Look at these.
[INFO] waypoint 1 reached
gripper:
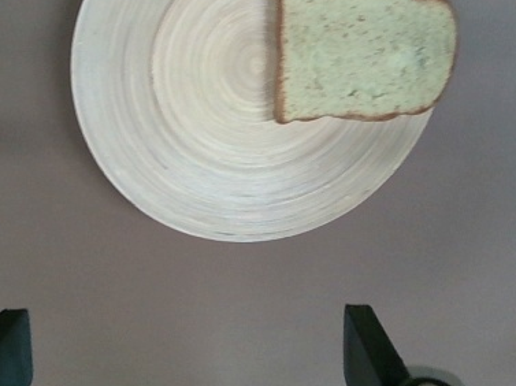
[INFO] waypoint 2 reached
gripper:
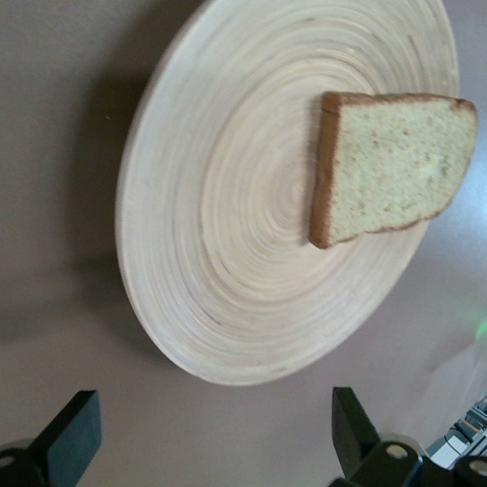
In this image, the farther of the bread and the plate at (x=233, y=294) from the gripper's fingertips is the bread.
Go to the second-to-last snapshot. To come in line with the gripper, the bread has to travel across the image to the left.
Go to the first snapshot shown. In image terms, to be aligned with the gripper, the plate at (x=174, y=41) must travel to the right.
